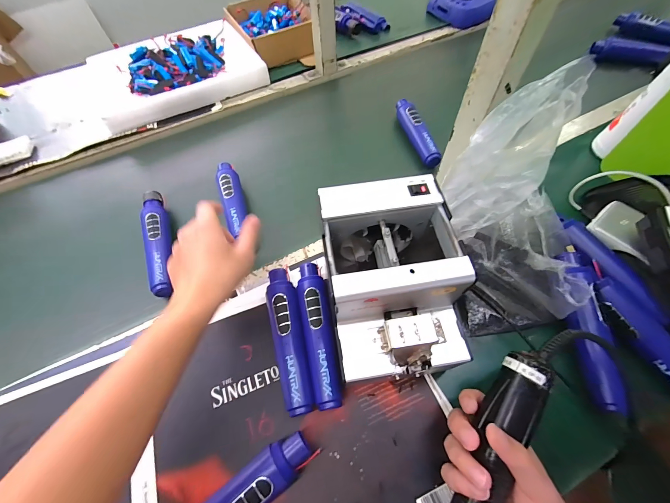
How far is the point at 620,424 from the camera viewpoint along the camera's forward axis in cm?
28.0

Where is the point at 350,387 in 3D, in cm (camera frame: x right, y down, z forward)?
(1.9, 16.0, 33.2)

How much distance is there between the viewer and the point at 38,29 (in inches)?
56.08

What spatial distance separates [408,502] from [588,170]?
1.861ft

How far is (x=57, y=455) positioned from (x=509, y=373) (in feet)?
1.138

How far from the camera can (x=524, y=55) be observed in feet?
0.969

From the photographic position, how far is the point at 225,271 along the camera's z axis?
289 mm

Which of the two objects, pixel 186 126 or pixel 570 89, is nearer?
pixel 570 89

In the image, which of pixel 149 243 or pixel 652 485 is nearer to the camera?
pixel 149 243

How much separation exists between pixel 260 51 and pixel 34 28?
1670 mm

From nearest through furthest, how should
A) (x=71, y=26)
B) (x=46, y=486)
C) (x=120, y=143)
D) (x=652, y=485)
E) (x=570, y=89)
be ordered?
(x=46, y=486) < (x=570, y=89) < (x=120, y=143) < (x=652, y=485) < (x=71, y=26)

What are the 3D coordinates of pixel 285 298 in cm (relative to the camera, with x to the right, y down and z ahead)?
(-6.1, 5.8, 34.8)

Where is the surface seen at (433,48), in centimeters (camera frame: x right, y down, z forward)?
(26.1, -54.1, 75.1)

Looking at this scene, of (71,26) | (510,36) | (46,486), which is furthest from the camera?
(71,26)

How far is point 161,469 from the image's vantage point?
0.976 ft

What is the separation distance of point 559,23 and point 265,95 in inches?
32.49

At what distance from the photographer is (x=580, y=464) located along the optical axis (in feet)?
0.955

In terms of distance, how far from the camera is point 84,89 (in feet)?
2.135

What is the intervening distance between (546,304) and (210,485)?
0.418m

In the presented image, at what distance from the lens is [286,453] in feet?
0.905

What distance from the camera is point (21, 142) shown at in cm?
58.0

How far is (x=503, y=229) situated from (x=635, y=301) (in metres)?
0.184
